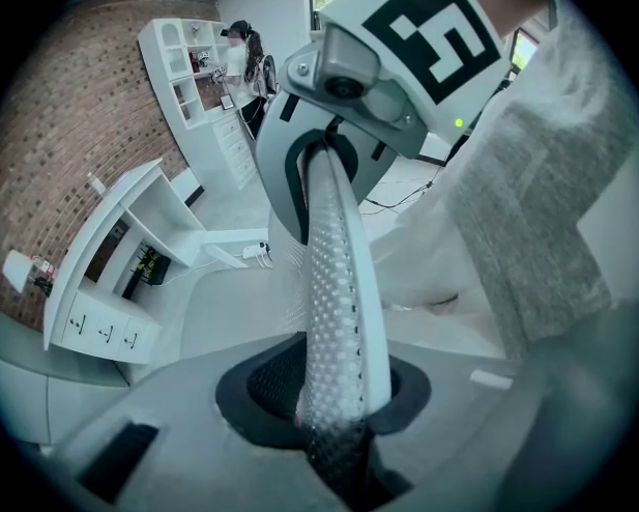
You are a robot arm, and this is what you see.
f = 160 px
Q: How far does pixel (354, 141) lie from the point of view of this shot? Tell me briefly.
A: Approximately 0.10 metres.
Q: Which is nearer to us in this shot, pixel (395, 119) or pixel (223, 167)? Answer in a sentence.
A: Pixel (395, 119) is the nearer one.
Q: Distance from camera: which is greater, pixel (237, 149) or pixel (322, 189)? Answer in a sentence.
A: I think pixel (237, 149).
